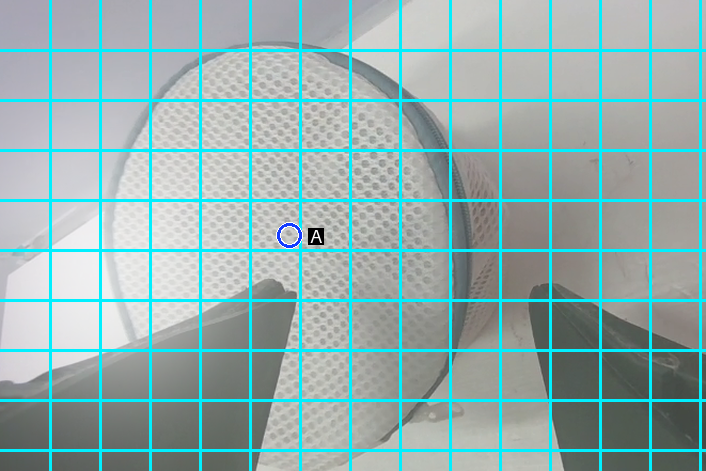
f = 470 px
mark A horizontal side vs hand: Left
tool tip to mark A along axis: 32 millimetres
